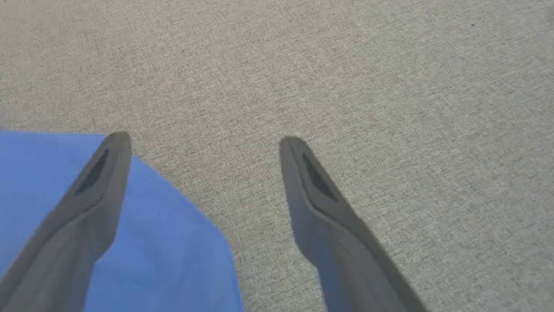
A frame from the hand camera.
[request] Find out if the surface at (214, 82) is farther than 7 in from the camera
True or false?
[reply] True.
[request] quick q: the surface at (231, 129) farther from cam than the surface at (163, 31)? True or false?
[reply] False.
[request] What is the depth value of the surface at (276, 6), in inches?
[reply] 11.1
[request] I need to know if the surface at (329, 224) is closer than 1 in to the camera. True or false?
[reply] False.
[request] What is the depth value of the surface at (494, 105), in inches?
[reply] 9.6
[request] How far does the surface at (327, 44) lie from the point of view of this shot, in inches?
[reply] 10.4
[request] What's the as-the-crow-flies distance from the surface at (163, 31) to the surface at (214, 82), in inches?
[reply] 2.7
